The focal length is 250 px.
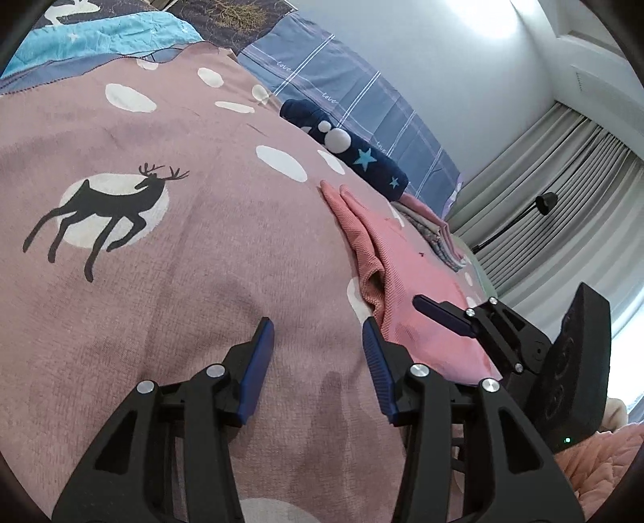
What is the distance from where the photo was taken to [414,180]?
126.5 cm

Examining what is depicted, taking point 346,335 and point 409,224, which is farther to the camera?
point 409,224

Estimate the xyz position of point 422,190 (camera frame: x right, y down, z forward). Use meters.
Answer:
(0.603, -0.414, 1.311)

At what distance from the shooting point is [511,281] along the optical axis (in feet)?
3.887

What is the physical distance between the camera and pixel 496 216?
140.1cm

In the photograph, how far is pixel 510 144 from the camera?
1.392 meters

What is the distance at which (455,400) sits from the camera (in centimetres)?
6.4

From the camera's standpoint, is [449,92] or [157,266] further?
[449,92]

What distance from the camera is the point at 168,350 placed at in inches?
3.02

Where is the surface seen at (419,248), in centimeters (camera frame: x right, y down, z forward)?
(21.3, -2.8, 49.5)

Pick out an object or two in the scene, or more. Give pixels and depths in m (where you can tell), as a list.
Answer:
- pink ribbed garment (407, 278)
- blue plaid pillow (342, 93): 0.935 m
- mauve deer-print blanket (201, 262): 0.111 m

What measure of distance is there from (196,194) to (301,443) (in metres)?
0.147

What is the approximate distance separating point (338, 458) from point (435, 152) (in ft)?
5.145

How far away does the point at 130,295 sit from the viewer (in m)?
0.077

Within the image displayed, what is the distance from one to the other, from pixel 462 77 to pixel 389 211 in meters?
1.410

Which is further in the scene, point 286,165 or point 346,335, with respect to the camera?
point 286,165

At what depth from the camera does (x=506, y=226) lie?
1.319 meters

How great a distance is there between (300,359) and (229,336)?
0.123 ft
